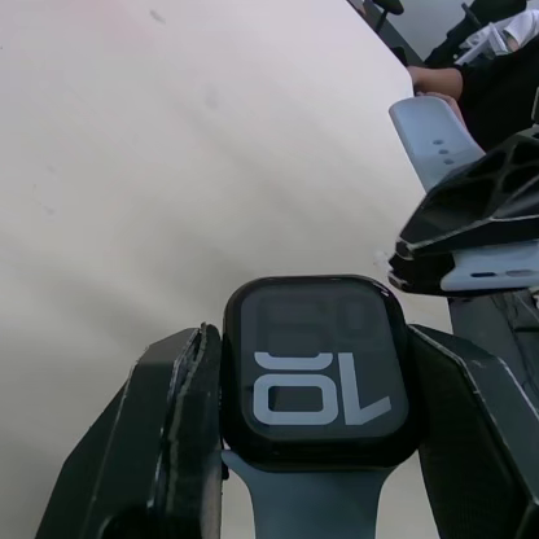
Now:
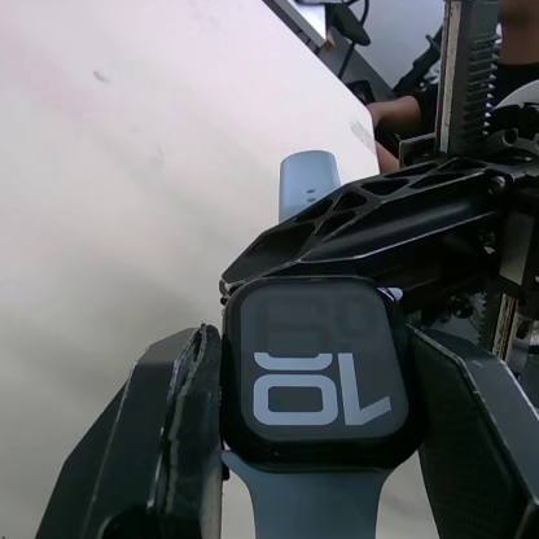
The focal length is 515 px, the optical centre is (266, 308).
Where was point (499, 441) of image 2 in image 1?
on the gripper
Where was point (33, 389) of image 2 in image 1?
[168, 330]
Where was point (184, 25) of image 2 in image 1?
out of view
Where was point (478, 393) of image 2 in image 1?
on the gripper
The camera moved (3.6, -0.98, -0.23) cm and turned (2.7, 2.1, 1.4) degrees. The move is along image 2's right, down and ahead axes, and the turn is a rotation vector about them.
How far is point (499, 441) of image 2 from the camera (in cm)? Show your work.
Same point in image 1: it moves with the camera, so can't triangulate
Depth ≈ 6.2 cm
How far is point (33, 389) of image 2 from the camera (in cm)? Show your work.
Same point in image 1: (168, 330)
Lens distortion: small
Without the rotation = (168, 330) rotated by (-2.7, -2.1, -1.4) degrees = (149, 357)
Parallax in x = 149 - 33 = 116 px
Pixels from centre = 149 - 266 = -117 px
Depth = (focal length * move right - pixels from centre * move ahead) / parallax = (515 * 3.6 - (-117) * (-0.23)) / 116 = (1854 - 26.91) / 116 = 1827.09 / 116 = 15.8 cm
